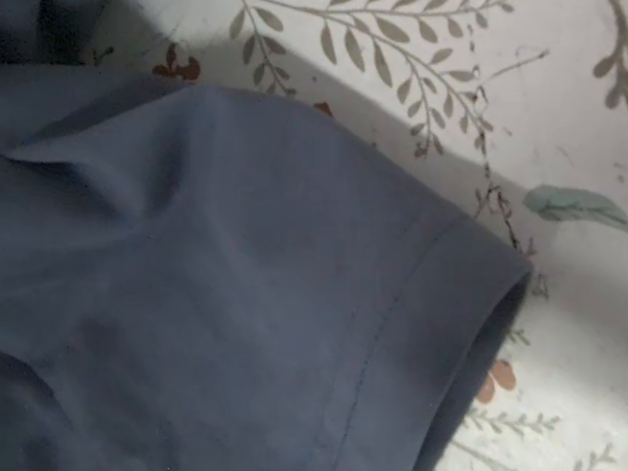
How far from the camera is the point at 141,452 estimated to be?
19.3cm

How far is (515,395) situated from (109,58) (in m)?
0.14

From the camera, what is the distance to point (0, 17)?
0.556 feet

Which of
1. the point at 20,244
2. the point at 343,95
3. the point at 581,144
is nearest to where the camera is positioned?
the point at 581,144

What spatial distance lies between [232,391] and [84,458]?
5.7cm

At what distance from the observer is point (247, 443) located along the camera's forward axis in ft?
0.58

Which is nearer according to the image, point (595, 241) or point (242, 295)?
point (595, 241)

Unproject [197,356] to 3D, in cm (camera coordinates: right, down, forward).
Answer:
(-2.8, 2.7, 17.8)

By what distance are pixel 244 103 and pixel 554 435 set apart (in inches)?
3.75

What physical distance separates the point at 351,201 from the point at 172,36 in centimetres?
7.2

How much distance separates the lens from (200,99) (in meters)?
0.16

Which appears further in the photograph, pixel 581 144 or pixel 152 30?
pixel 152 30

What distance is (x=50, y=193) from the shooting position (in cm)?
17.3

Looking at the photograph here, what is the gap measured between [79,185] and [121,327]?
0.04 metres

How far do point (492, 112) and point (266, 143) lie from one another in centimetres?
5.1

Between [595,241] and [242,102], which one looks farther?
[242,102]

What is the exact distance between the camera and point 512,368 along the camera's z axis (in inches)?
5.39

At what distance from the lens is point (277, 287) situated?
0.506 feet

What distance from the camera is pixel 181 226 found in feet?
0.56

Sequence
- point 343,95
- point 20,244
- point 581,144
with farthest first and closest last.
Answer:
point 20,244 > point 343,95 > point 581,144

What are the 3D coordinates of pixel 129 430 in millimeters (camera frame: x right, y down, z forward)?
(-47, 47, 194)

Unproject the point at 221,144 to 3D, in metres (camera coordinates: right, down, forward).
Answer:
(-0.020, -0.020, 0.155)

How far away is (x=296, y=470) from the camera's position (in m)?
0.17
